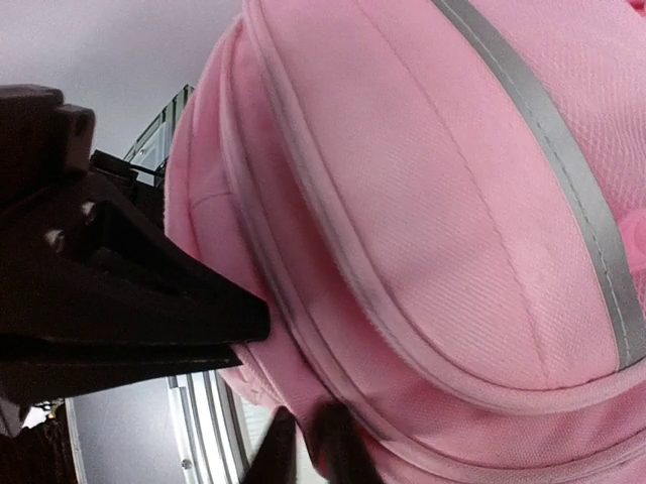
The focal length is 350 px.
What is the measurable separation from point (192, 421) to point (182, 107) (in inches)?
16.15

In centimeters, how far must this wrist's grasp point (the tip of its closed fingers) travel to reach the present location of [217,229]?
6.9

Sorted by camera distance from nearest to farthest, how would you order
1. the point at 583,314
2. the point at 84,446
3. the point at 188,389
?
the point at 583,314 < the point at 188,389 < the point at 84,446

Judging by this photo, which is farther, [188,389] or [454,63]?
[188,389]

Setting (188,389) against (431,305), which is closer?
(431,305)

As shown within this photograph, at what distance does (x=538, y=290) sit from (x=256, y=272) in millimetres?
77

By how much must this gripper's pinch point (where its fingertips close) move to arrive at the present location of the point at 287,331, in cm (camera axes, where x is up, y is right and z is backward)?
(2.6, -1.0, -0.2)

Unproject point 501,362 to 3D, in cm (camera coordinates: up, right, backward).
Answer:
(-2.7, 4.2, -6.7)

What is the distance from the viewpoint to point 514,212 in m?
0.068

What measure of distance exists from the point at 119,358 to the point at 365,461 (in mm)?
62

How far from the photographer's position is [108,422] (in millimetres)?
426

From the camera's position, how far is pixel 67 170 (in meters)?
0.087

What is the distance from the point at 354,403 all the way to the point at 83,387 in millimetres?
72

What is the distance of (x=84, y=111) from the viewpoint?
0.290 feet

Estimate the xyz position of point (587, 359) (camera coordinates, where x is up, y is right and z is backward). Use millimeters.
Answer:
(-27, 63, -60)

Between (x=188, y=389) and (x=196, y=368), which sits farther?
(x=188, y=389)

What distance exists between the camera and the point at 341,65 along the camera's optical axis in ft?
0.282

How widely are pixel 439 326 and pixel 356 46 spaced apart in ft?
0.247

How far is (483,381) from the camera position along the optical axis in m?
0.068

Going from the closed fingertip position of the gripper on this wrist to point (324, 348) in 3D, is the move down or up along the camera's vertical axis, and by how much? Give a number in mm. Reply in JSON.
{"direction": "up", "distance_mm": 23}

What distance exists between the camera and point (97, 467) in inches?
17.23

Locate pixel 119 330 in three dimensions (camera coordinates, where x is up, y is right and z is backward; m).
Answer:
(-0.020, -0.044, -0.068)

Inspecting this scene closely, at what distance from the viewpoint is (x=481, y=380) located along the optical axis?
0.225 ft

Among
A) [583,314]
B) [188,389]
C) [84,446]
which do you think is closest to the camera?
[583,314]

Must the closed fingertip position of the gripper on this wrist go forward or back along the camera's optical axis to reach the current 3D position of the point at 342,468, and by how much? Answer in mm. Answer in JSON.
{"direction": "back", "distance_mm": 34}

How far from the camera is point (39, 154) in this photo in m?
0.079

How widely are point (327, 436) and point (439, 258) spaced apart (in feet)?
0.160
